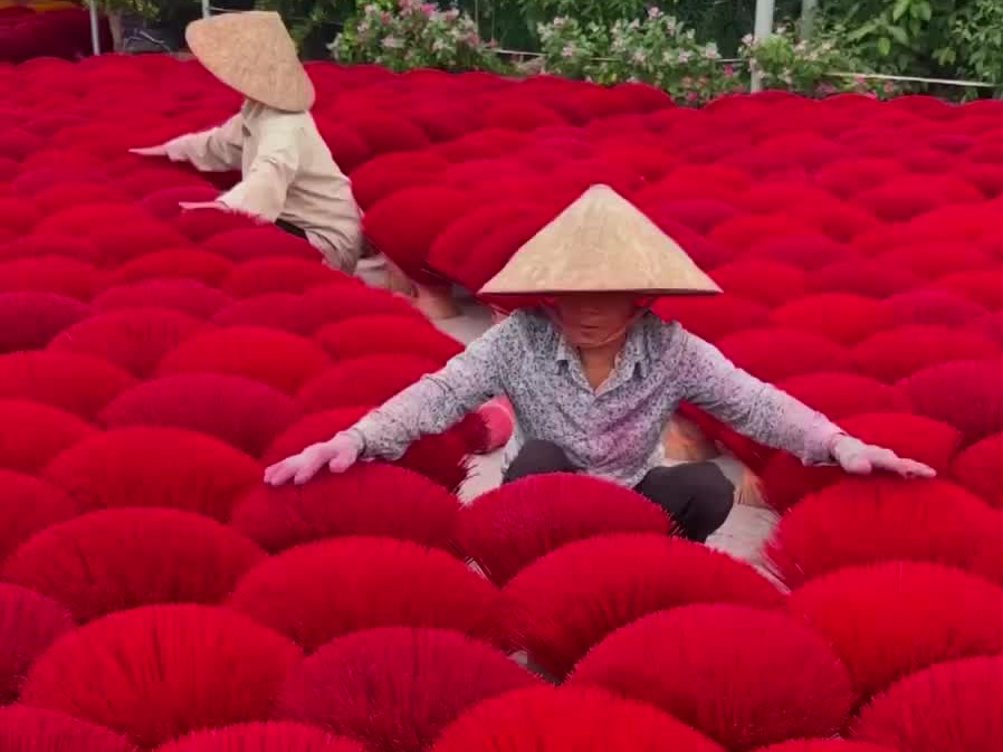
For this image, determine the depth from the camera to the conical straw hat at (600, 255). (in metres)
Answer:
about 4.96 m
